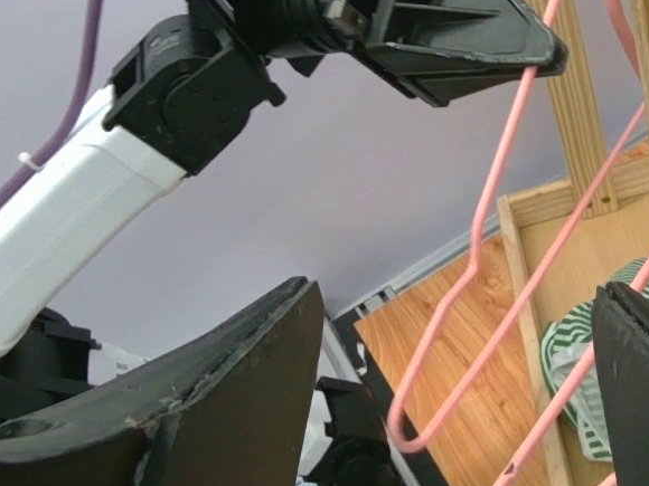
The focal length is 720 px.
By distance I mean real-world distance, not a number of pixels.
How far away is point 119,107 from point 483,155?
0.62m

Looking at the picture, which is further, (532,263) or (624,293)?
(532,263)

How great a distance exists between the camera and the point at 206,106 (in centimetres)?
40.9

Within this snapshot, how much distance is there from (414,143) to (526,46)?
616 millimetres

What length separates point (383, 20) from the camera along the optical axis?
0.32 m

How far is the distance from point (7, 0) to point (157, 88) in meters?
0.37

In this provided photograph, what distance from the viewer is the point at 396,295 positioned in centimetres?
94.2

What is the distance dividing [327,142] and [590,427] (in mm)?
439

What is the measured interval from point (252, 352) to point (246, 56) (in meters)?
0.32

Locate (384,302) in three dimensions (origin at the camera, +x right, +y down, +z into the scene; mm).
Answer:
(81, 76, 941)

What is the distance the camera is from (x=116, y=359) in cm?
56.0

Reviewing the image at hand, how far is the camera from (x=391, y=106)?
0.86 metres

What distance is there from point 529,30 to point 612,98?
755mm

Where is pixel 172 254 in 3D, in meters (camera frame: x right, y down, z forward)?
(-0.170, 0.012, 0.880)

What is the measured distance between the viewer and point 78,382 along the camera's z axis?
53.4 centimetres

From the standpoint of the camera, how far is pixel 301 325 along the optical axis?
5.44 inches

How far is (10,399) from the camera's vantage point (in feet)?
1.59

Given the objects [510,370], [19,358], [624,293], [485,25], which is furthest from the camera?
[510,370]

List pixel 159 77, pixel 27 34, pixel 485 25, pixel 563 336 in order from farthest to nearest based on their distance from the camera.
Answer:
pixel 27 34 > pixel 563 336 > pixel 159 77 > pixel 485 25

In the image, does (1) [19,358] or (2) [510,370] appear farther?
(2) [510,370]

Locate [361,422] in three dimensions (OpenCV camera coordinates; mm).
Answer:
(35, 154, 631)

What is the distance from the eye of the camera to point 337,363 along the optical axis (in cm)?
87.4

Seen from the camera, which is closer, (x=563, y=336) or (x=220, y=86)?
(x=220, y=86)
